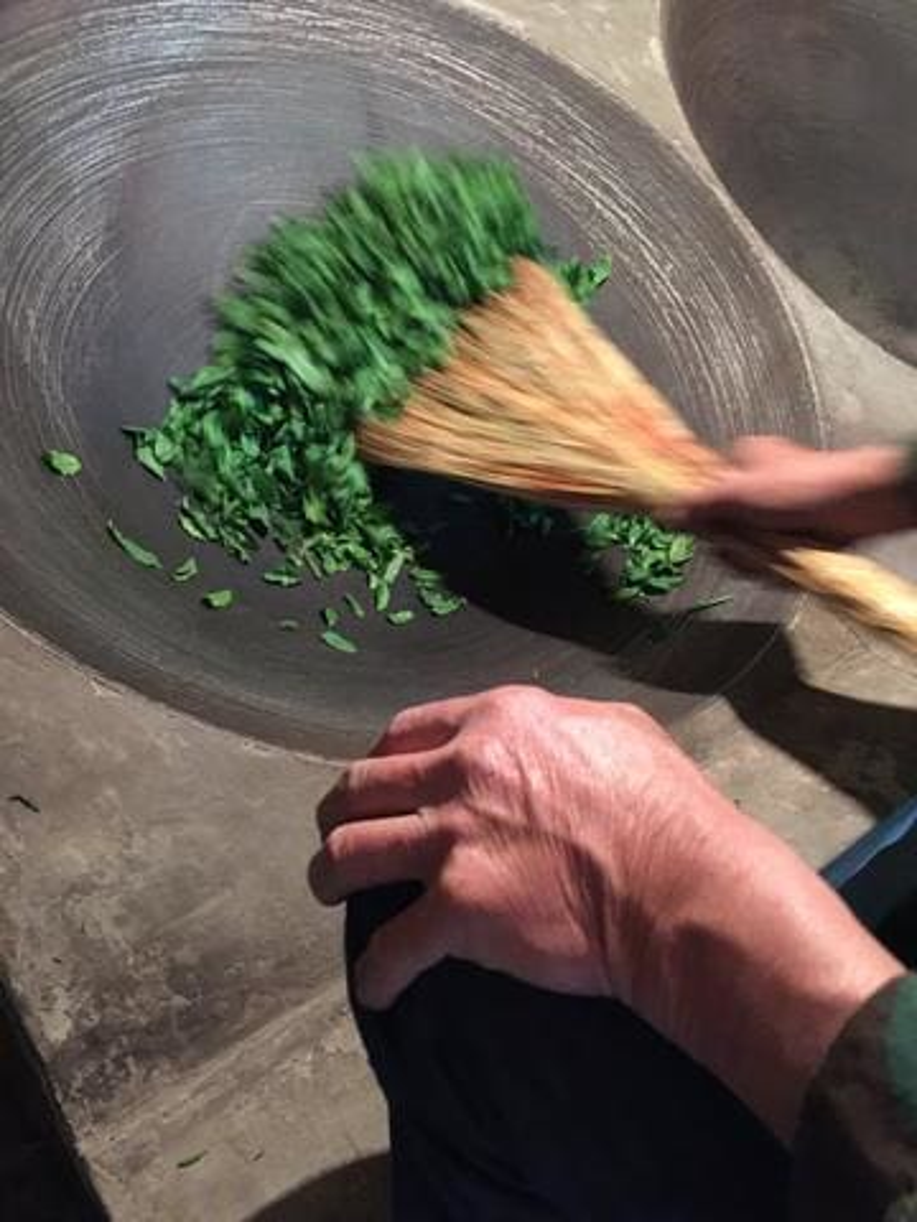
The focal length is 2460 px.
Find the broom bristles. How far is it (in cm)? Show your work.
Location: (543, 411)
Edge pixels: (419, 380), (719, 459)
Size in the image = √((719 − 419)² + (459 − 380)²) = 310 px
Actual size ≈ 17.0 cm
Distance from the camera = focal length × actual size / size in the image = 2460 × 17.0 / 310 = 134.9 cm
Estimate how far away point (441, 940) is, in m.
0.901
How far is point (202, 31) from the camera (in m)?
1.464
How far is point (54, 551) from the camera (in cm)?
125.7
